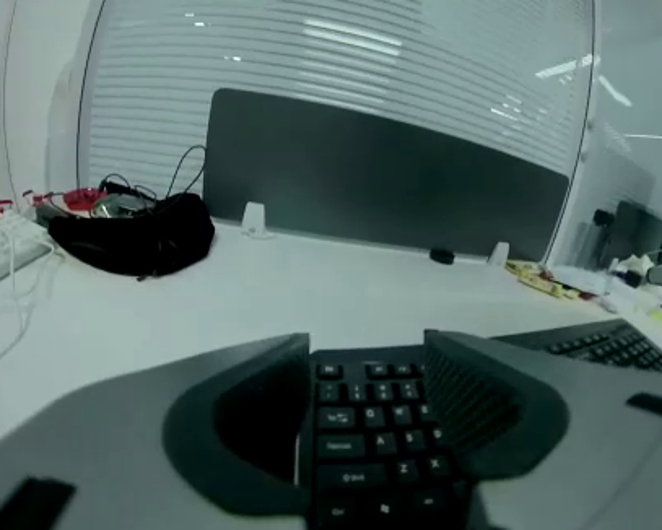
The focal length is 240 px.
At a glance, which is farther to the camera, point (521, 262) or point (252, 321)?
point (521, 262)

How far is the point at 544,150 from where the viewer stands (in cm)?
40.5

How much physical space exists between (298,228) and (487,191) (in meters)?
0.391

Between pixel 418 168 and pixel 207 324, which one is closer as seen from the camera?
pixel 207 324

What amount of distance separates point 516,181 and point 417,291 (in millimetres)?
344

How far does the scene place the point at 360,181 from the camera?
1.371 feet

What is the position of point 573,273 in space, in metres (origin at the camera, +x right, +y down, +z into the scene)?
(0.592, 0.052, 0.441)

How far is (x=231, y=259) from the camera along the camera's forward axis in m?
0.361

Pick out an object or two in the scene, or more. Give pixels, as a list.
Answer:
- keys (370, 452)

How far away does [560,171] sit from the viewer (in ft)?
1.396

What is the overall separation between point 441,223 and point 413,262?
4.07 inches

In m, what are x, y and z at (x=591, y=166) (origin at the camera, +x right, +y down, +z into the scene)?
(0.712, -0.240, 0.410)

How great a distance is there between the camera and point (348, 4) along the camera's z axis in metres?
0.292

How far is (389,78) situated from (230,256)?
415mm

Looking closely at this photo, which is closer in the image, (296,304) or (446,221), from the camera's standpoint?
(296,304)

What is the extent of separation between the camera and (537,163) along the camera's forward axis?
0.419 metres

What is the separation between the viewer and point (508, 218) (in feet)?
1.476

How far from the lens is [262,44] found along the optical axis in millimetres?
329
